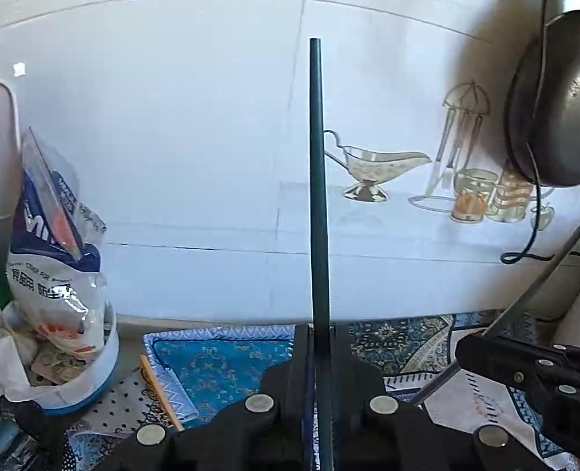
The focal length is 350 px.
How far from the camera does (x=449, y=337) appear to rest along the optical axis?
1.699 feet

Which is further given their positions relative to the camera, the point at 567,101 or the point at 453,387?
the point at 453,387

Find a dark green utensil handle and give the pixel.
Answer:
(321,165)

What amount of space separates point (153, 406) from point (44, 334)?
170mm

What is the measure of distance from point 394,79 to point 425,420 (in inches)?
13.39

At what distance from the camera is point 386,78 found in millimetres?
327

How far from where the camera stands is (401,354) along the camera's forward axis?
1.695 ft

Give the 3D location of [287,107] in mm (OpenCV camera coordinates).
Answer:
(-4, -130, 343)

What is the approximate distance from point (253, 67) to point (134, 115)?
0.14 m

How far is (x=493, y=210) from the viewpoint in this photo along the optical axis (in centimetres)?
41.5

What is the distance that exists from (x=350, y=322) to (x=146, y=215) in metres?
0.32

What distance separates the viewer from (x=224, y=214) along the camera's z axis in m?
0.41

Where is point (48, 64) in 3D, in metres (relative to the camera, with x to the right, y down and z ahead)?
(-0.276, -0.191, 0.290)

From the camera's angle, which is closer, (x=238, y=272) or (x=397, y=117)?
(x=397, y=117)

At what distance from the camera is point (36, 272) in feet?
1.00

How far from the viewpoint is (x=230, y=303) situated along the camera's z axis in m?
0.48

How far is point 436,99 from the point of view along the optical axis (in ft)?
1.11

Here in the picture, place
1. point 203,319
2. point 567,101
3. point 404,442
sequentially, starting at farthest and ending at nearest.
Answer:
point 203,319 → point 567,101 → point 404,442

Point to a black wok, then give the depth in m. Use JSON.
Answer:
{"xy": [569, 108], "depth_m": 0.261}
